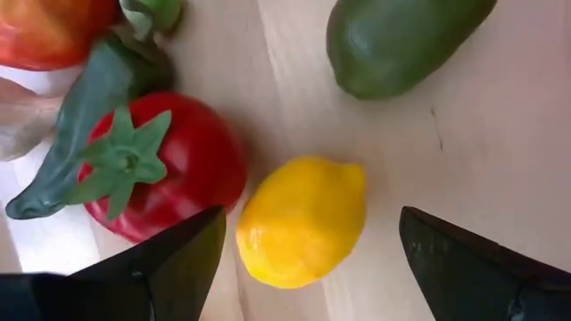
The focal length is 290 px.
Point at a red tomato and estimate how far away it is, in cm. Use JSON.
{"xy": [161, 165], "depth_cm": 11.0}
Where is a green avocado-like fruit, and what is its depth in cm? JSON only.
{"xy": [402, 40], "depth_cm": 10.2}
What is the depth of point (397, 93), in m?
0.112
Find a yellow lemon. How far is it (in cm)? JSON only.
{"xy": [302, 221], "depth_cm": 11.3}
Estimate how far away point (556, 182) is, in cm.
13.6
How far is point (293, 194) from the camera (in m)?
0.117
